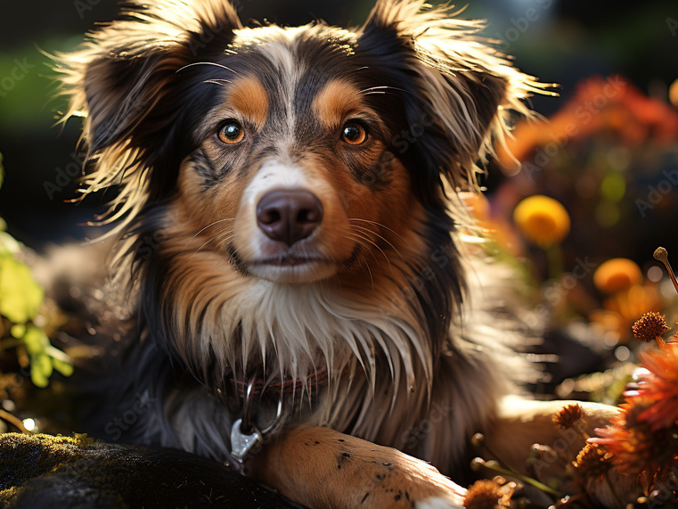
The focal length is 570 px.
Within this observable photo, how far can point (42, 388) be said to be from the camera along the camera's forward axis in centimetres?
254

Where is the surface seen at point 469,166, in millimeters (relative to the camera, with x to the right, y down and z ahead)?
(498, -336, 2161)

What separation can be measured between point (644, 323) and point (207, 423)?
1436 millimetres

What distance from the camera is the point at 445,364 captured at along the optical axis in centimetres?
218

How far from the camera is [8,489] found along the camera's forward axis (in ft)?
4.39

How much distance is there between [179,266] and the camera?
6.96 feet

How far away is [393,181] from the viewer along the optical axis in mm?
2086

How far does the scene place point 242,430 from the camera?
6.02 ft

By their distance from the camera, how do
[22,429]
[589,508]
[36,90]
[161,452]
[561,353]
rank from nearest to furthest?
1. [589,508]
2. [161,452]
3. [22,429]
4. [561,353]
5. [36,90]

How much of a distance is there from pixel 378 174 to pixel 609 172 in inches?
90.1

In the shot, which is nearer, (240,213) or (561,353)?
(240,213)

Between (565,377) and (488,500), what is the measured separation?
2016mm

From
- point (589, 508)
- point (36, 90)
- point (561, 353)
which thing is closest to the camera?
point (589, 508)

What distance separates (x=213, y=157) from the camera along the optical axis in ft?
6.66

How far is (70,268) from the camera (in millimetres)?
3618

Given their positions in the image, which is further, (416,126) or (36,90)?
(36,90)

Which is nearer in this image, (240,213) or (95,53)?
(240,213)

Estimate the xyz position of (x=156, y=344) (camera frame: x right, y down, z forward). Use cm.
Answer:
(-68, 34, 210)

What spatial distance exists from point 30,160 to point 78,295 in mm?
1654

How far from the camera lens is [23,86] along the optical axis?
4.21 metres

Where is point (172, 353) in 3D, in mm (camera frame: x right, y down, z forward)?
(-612, 363, 2066)

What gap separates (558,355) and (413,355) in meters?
1.33

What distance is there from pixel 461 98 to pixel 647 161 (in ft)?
6.90
